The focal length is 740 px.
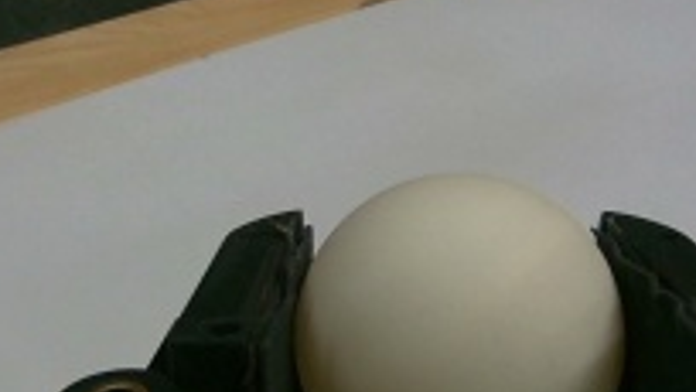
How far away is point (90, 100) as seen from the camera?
0.378 m

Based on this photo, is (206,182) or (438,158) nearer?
(206,182)

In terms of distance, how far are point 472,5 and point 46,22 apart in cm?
141.3

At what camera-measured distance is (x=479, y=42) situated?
17.57 inches

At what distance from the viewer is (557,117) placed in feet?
1.289

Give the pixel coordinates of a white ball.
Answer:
(462, 335)

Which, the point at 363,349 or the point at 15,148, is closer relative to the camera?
the point at 363,349

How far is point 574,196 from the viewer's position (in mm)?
348

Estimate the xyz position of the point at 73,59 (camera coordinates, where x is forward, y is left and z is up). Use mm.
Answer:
(441, 157, 78)

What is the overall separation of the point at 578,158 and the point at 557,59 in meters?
0.093

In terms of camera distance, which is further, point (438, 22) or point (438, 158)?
point (438, 22)

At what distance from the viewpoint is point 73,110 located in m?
0.370

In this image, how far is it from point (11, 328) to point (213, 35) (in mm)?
253

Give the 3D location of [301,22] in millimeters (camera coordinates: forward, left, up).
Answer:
(490, 29, 112)

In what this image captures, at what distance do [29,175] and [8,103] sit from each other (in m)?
0.093

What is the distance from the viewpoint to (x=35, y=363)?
0.258 m

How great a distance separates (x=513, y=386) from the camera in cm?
7.6

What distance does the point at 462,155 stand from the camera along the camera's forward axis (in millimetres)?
362
